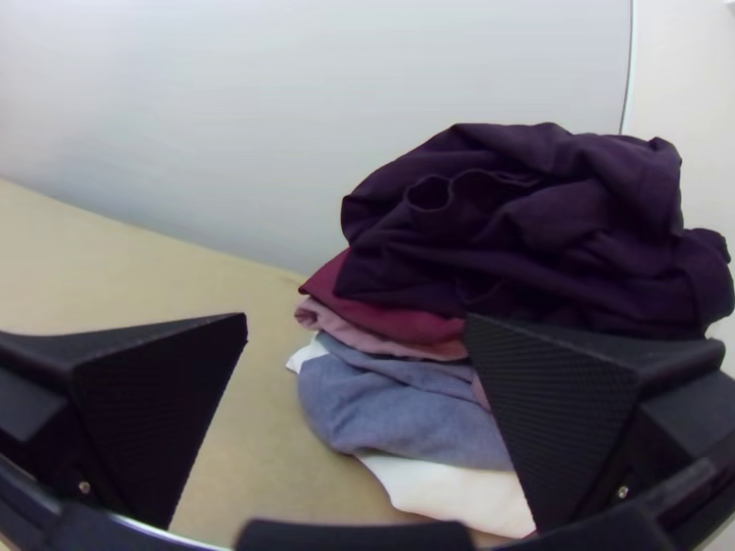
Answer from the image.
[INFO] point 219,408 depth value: 0.24 m
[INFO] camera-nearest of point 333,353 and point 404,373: Point 404,373
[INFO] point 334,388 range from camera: 0.26 m
